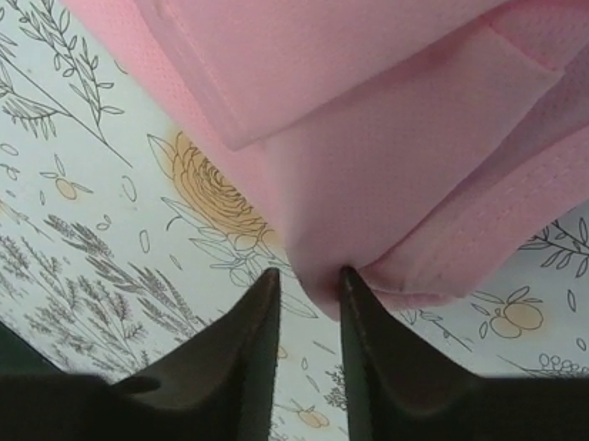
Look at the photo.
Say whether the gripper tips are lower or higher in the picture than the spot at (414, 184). Lower.
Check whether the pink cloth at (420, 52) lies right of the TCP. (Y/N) Y.
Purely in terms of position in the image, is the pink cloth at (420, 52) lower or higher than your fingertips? Higher.
